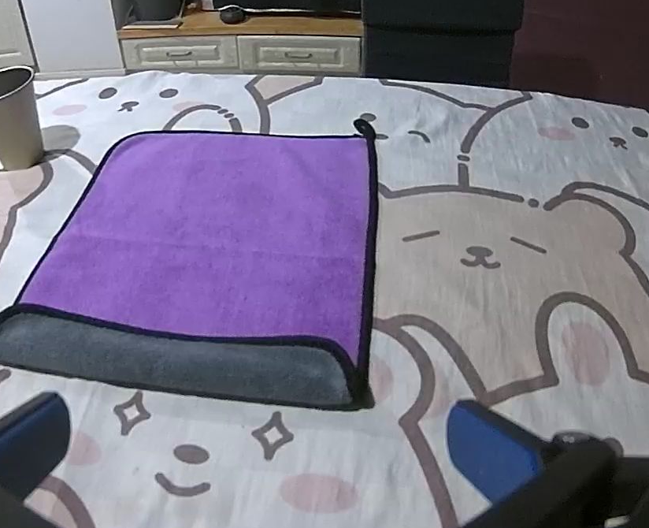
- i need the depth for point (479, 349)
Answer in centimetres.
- 44 cm
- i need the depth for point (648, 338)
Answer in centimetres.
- 44 cm
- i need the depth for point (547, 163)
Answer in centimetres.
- 62 cm
